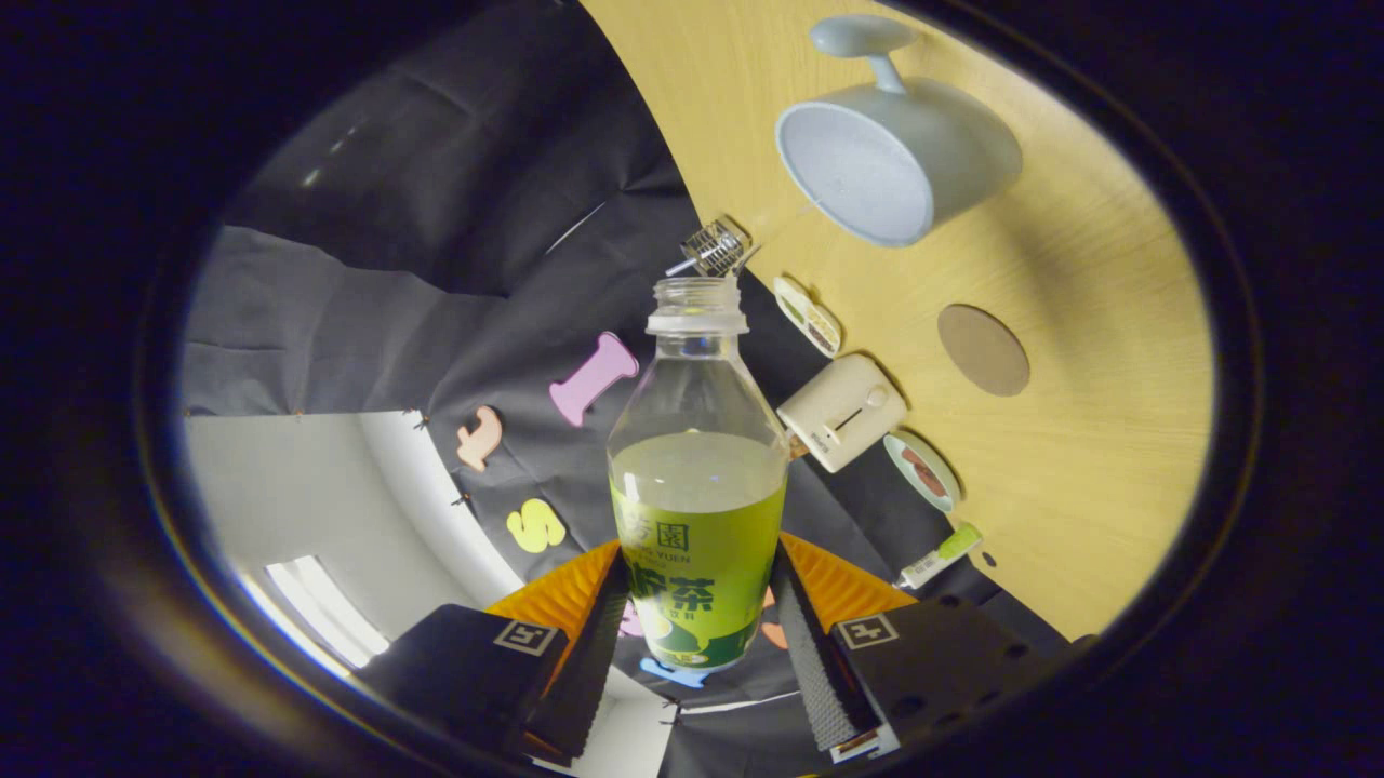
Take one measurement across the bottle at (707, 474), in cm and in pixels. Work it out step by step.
Physical size ≈ 5.4 cm
Endpoints: (610, 474), (786, 474)
Size in pixels = 786 - 610 = 176 px
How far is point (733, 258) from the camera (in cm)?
54.7
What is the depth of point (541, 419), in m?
0.96
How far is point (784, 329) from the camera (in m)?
0.76
